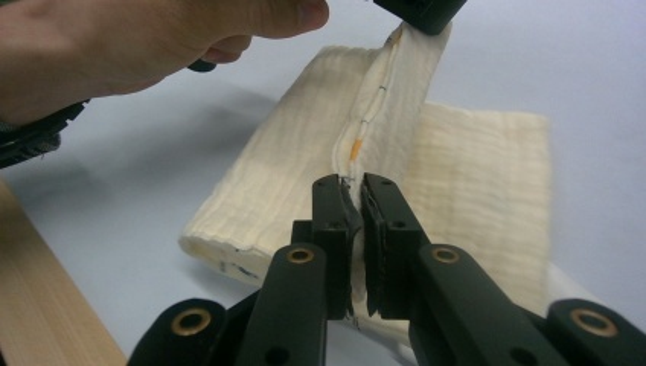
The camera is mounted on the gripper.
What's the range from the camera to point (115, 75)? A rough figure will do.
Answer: about 16 cm
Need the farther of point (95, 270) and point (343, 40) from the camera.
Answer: point (343, 40)
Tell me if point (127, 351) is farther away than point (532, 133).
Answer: no
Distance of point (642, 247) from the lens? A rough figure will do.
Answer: about 15 cm
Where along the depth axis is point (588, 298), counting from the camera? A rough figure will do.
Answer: about 14 cm
